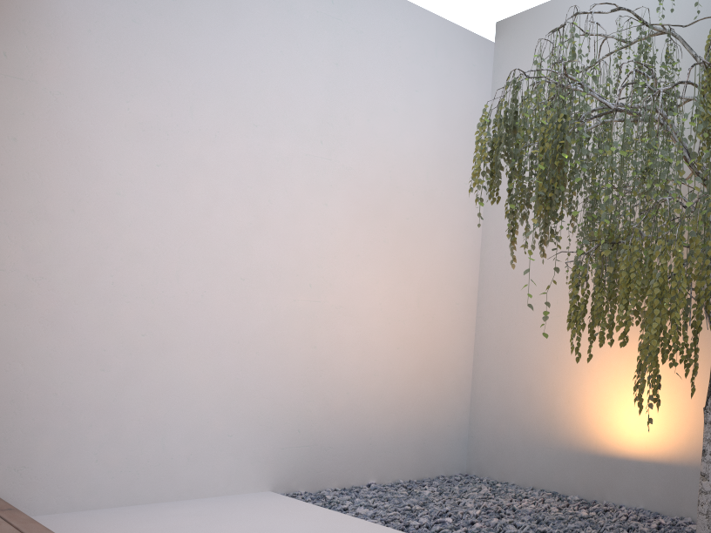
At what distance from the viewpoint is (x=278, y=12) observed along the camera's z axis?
4.73 metres

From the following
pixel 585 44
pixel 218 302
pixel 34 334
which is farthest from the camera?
pixel 585 44

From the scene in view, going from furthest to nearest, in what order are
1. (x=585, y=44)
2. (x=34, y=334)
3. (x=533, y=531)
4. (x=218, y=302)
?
1. (x=585, y=44)
2. (x=218, y=302)
3. (x=34, y=334)
4. (x=533, y=531)

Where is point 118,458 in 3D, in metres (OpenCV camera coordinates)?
(-1.13, 0.97, 4.11)

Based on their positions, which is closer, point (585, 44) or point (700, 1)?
point (700, 1)

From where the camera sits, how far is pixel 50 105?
409 centimetres

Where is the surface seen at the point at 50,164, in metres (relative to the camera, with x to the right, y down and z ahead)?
(-1.36, -0.46, 4.07)

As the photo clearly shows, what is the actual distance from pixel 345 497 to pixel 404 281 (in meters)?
1.48

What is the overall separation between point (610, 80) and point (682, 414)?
6.15ft

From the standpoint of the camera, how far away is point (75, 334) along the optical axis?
4.06m

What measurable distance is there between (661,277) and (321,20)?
10.8 ft

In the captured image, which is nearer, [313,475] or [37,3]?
[37,3]

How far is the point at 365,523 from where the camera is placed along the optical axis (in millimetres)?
3590

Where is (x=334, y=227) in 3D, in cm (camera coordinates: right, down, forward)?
(-12, -24, 483)

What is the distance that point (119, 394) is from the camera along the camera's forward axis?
4.14 meters

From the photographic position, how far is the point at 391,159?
5.08 m

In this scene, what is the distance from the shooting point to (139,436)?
417 centimetres

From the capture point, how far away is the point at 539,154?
282cm

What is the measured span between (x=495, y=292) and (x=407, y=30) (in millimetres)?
1875

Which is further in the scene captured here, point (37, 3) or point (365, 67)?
point (365, 67)

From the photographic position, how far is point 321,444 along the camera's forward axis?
4.69 metres

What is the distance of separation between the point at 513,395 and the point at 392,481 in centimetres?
98

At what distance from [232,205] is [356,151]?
89 centimetres
